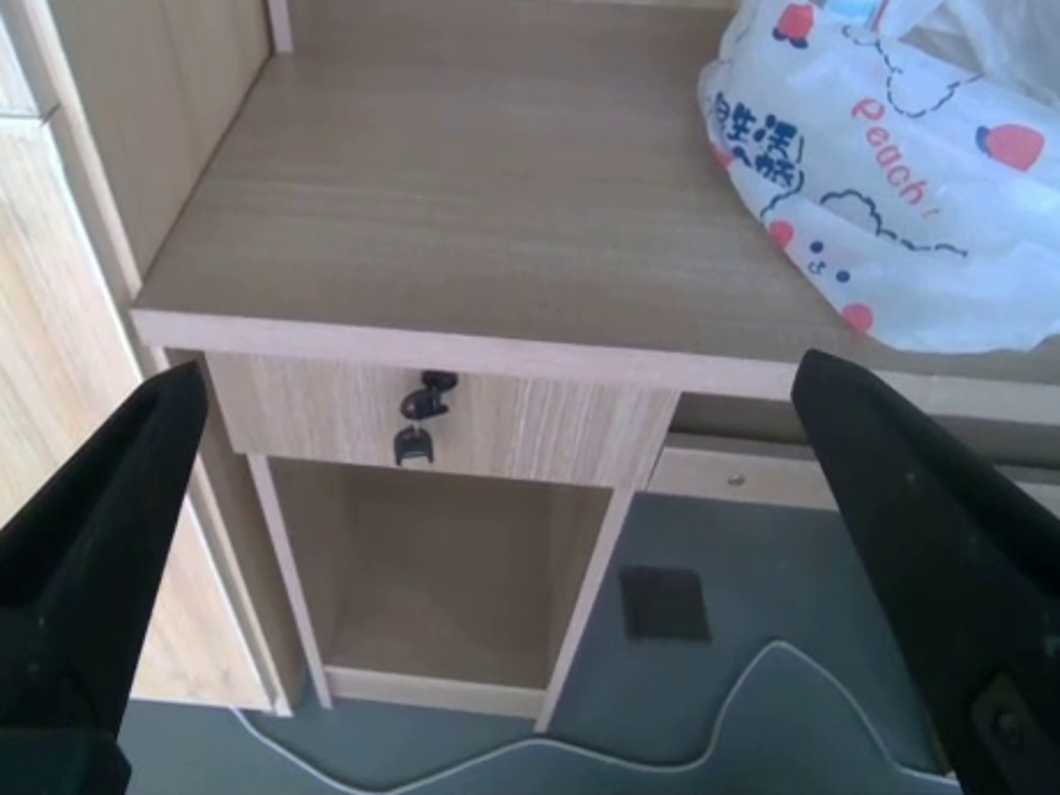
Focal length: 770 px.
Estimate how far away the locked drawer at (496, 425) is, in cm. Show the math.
Actual size ≈ 28.4 cm
Endpoints: (220, 402), (659, 440)
Size in pixels = √((659 − 220)² + (440 − 402)²) = 441 px
Depth = focal length × actual size / size in pixels = 770 × 28.4 / 441 = 49.6 cm
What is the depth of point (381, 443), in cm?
51.4
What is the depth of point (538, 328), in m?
0.418
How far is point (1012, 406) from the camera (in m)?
0.414
